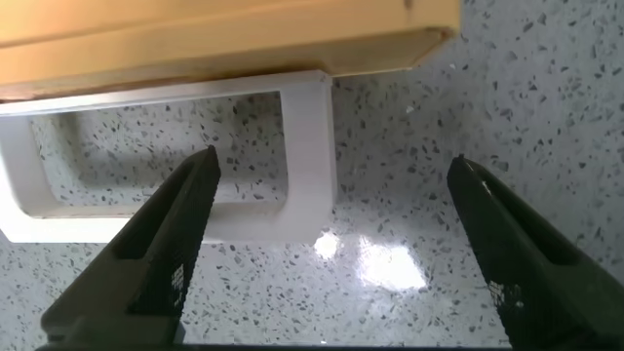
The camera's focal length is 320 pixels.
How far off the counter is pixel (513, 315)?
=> about 2.4in
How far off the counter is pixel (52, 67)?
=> about 3.1in
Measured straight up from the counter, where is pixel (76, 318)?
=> about 3.8in
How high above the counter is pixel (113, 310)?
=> about 3.7in
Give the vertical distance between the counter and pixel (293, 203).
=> about 1.7in
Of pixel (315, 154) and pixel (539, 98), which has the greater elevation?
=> pixel (315, 154)
